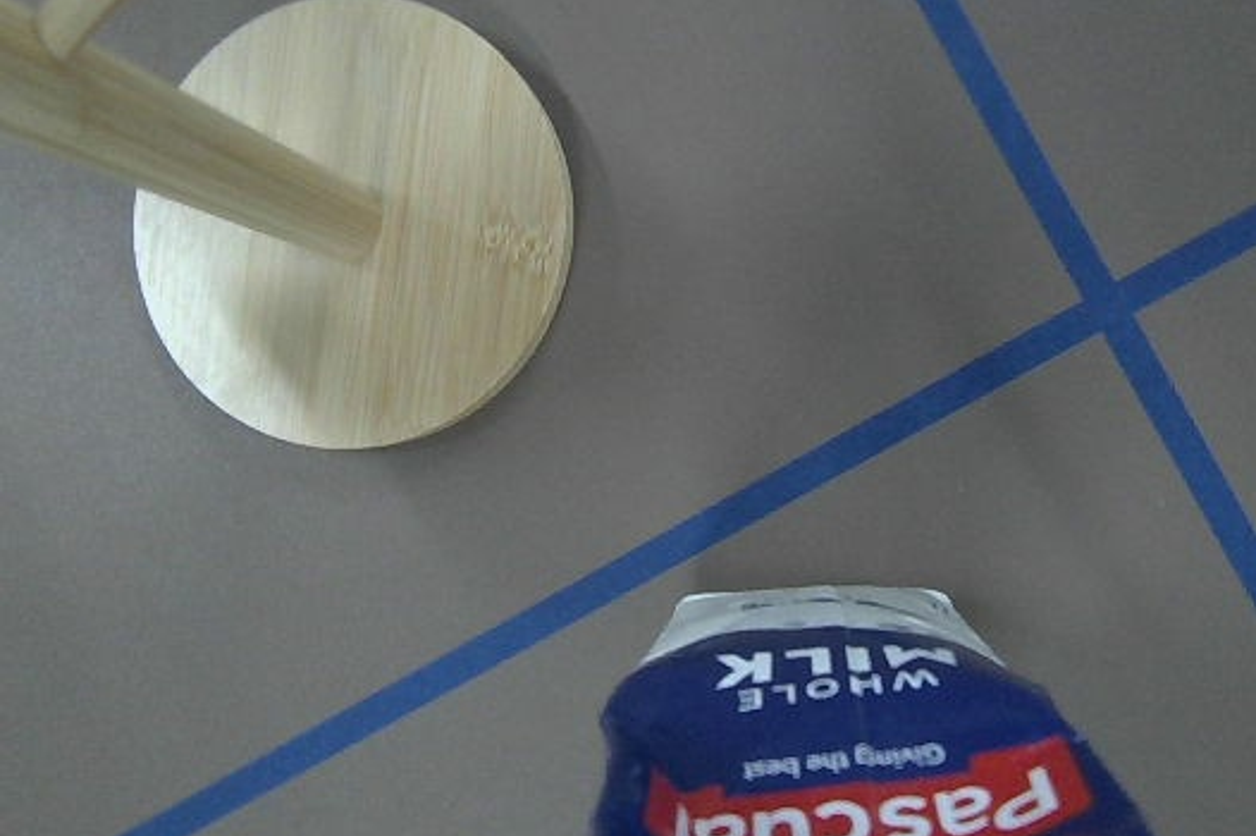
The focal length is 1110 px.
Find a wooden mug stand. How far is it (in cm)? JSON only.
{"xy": [352, 218], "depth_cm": 29.7}
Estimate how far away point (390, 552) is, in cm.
32.4
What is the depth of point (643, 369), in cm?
32.0
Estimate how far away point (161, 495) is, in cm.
33.0
